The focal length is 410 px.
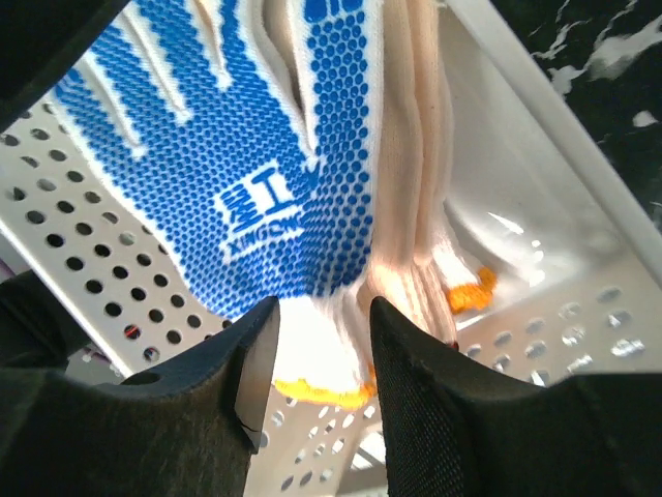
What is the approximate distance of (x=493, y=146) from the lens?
16.5cm

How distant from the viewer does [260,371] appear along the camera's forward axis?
4.53 inches

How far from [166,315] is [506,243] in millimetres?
178

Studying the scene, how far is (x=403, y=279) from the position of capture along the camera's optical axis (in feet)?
0.538

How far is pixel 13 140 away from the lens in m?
0.210

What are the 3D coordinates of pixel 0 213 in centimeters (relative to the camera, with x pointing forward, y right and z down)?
(18.9, -15.6, -1.8)

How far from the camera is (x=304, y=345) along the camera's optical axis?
169mm

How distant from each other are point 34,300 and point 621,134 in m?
0.307

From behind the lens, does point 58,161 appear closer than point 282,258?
No

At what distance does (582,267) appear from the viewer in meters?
0.170

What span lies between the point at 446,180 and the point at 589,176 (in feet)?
0.253

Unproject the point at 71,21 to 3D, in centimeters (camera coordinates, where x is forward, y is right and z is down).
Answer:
(8.6, -5.6, -5.0)

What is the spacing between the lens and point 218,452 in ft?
0.240

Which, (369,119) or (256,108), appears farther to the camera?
(256,108)

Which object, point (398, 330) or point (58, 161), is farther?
point (58, 161)

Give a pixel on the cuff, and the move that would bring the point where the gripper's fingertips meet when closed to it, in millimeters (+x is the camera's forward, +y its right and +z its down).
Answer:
(310, 342), offset (16, -6, 17)

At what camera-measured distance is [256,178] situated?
0.173 m

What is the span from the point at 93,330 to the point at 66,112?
102 millimetres
